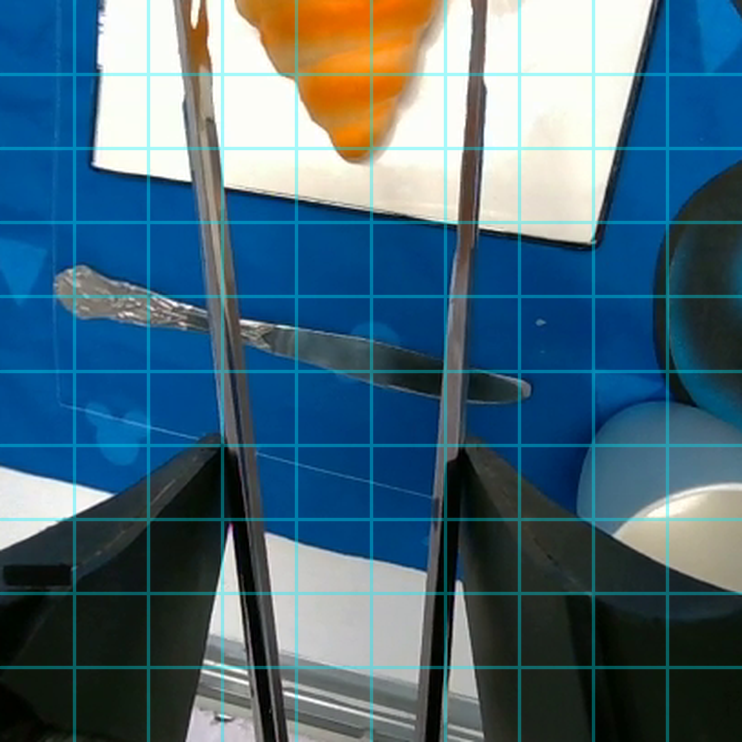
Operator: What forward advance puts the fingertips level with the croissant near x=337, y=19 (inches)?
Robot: 6.6 inches
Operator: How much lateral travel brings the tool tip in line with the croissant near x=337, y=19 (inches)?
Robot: 0.3 inches left
